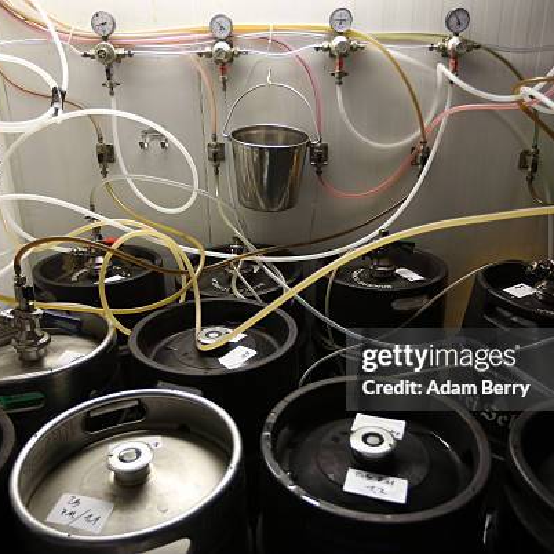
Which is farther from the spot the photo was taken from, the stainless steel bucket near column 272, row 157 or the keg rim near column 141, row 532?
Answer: The stainless steel bucket is further.
